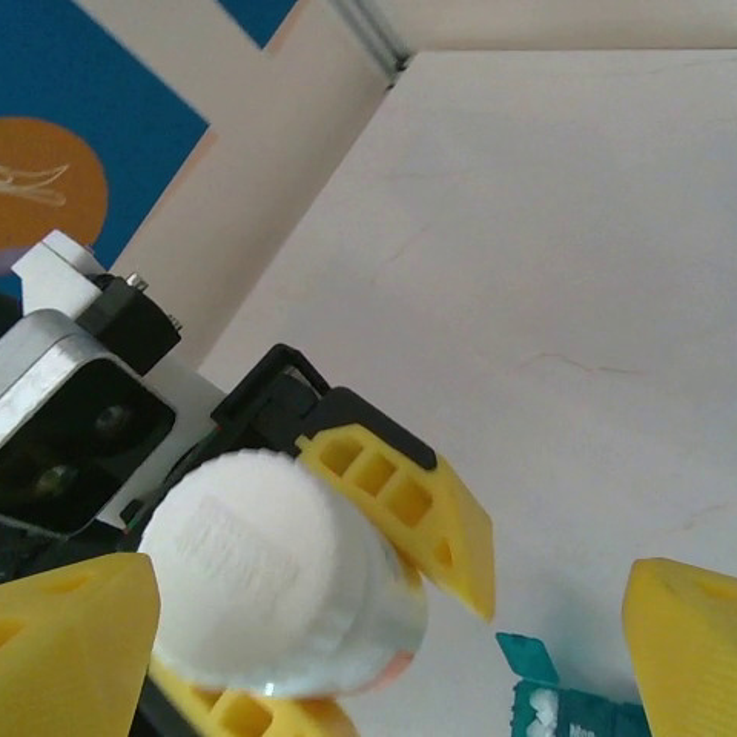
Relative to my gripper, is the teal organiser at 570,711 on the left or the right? Right
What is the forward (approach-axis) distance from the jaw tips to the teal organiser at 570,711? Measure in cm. 14 cm
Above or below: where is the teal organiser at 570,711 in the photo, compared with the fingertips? Below
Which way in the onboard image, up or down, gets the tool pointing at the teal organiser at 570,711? Down
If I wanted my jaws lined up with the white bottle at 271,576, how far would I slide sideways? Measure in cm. Left: 2 cm
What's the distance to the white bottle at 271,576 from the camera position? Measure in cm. 10 cm
